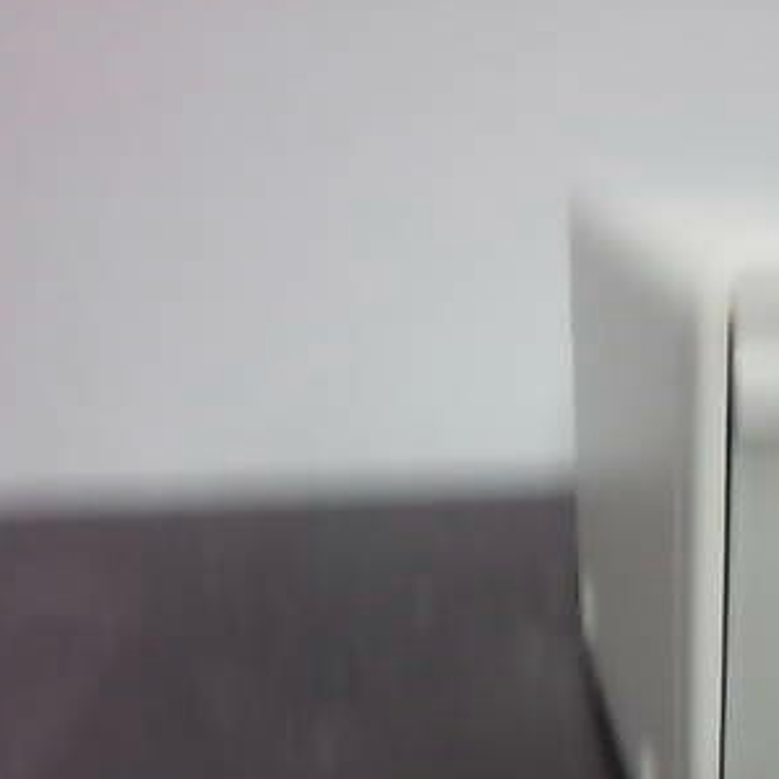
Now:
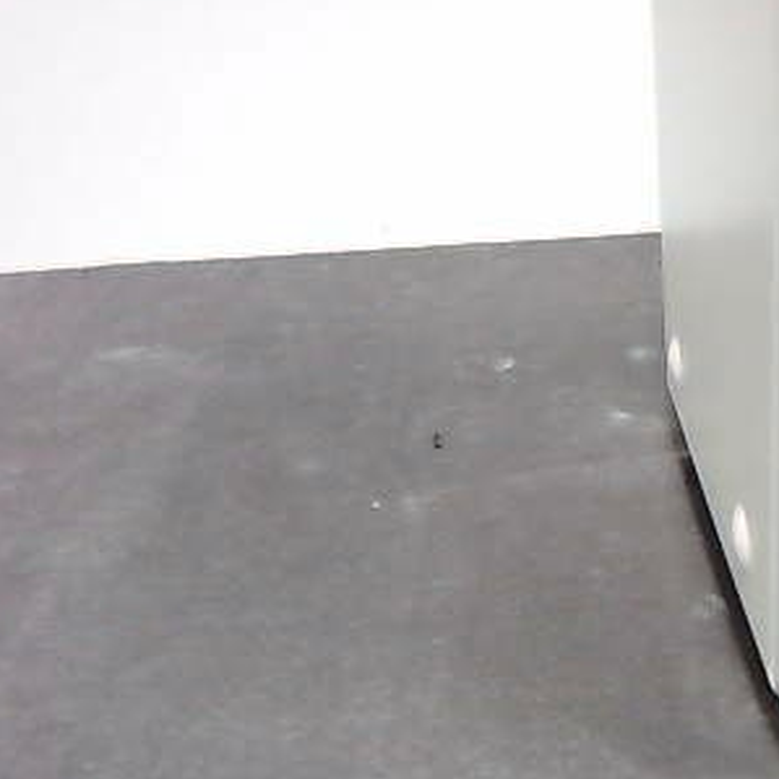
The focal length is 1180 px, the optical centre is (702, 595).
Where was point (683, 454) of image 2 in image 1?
[594, 694]
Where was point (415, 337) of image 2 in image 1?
[335, 572]
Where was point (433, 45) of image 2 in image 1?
[368, 312]
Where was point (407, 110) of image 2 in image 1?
[339, 366]
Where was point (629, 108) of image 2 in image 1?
[545, 372]
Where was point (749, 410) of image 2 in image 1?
[658, 659]
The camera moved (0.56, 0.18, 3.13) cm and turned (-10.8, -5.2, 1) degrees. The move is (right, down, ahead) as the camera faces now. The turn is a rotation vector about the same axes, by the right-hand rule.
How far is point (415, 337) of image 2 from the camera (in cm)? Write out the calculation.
Same point in image 1: (335, 572)
Lens distortion: small
Corrected for the turn = (335, 572) rotated by (10.8, 5.2, -1) degrees = (441, 355)
Disparity in x = 441 − 415 = 26 px
Pixels from centre = 441 − 702 = -261 px
Depth = (focal length × move right − pixels from centre × move ahead) / disparity = (1180 × 0.56 − (-261) × 3.13) / 26 = (660.8 − (-816.93)) / 26 = 1477.73 / 26 = 56.8 cm
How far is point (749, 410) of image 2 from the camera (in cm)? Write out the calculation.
Same point in image 1: (658, 659)
Lens distortion: small
Corrected for the turn = (658, 659) rotated by (10.8, 5.2, -1) degrees = (765, 435)
Disparity in y = 435 − 410 = 25 px
Pixels from centre = 435 − 595 = -160 px
Depth = (focal length × move down − pixels from centre × move ahead) / disparity = (1180 × 0.18 − (-160) × 3.13) / 25 = (212.4 − (-500.8)) / 25 = 713.2 / 25 = 28.5 cm
